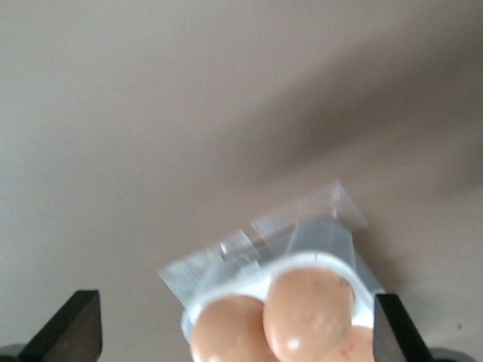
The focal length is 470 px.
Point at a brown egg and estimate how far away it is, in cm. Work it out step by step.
Position in the image: (310, 301)
Opposite edges: (264, 319), (350, 319)
Apparent span = 350 − 264 = 86 px
Actual span ≈ 3.9 cm
Distance from the camera = focal length × actual span ÷ apparent span = 470 × 3.9 ÷ 86 = 21.3 cm
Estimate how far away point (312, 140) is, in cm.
23.3
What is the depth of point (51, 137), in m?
0.258
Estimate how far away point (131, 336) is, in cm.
31.5
